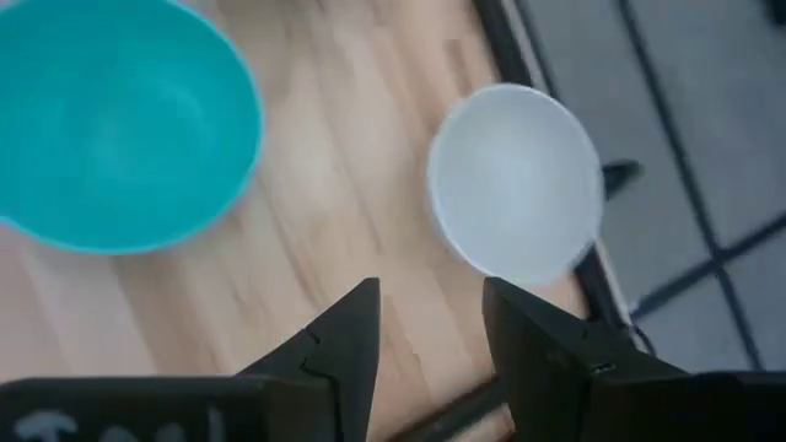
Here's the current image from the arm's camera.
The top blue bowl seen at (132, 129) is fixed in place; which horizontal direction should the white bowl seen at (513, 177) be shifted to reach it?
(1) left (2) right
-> 1
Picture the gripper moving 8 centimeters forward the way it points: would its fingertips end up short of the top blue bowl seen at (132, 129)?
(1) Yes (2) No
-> 1
